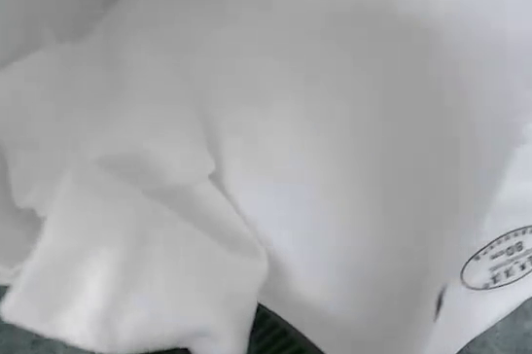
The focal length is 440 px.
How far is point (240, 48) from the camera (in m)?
0.133
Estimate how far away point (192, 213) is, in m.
0.139
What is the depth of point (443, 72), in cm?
14.0
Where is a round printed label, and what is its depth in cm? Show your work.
Location: (513, 255)
Edge pixels: (497, 239), (520, 278)
Apparent span = √((520 - 497)² + (278 - 239)²) = 45 px
Real span ≈ 1.5 cm
Distance from the camera = focal length × real span / apparent span = 440 × 1.5 / 45 = 14.7 cm
